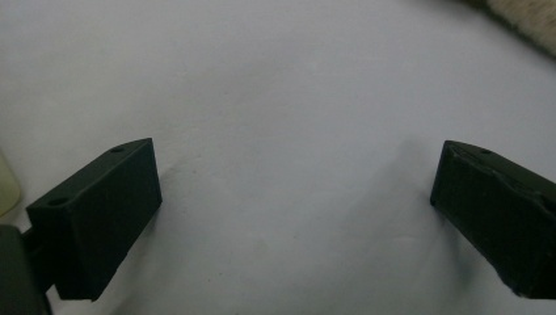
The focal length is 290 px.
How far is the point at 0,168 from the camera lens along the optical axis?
9.7 centimetres

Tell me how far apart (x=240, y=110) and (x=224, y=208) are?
3.9cm

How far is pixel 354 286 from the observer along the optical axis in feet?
0.286

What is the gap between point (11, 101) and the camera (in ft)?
0.369

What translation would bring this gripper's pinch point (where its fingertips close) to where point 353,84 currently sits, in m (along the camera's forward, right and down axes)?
(0.008, 0.022, -0.033)

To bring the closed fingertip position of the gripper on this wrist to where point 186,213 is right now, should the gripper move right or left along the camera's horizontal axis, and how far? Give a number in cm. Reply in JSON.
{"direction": "left", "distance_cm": 4.1}

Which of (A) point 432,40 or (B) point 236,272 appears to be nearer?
(B) point 236,272

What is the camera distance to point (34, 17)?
5.16 inches

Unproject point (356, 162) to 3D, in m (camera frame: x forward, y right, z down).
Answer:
(0.104, 0.029, 0.002)

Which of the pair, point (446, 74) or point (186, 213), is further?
point (446, 74)

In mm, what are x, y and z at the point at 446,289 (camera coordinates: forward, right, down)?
(87, 52, 41)

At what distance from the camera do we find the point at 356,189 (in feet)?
0.328

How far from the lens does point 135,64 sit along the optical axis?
0.398ft

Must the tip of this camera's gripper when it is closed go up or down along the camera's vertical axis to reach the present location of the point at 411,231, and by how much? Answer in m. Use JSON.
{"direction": "down", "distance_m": 0.023}

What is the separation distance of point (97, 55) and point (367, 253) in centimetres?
13.5

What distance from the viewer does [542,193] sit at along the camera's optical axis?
0.056 meters

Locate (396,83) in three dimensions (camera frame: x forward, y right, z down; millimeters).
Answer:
(120, 50, -32)

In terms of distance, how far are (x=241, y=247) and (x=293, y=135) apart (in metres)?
0.044

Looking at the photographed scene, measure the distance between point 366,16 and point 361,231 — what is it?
103 mm

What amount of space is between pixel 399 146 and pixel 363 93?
0.026m

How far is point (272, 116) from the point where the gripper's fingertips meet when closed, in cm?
2.2

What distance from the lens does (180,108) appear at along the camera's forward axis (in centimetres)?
11.3

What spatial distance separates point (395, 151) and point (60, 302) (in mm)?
115

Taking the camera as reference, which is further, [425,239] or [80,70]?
[80,70]

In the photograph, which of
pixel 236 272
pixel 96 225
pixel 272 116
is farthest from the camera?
pixel 272 116

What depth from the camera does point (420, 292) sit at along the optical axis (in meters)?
0.087

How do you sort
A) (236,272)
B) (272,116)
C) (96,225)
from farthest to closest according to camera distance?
(272,116) > (236,272) > (96,225)
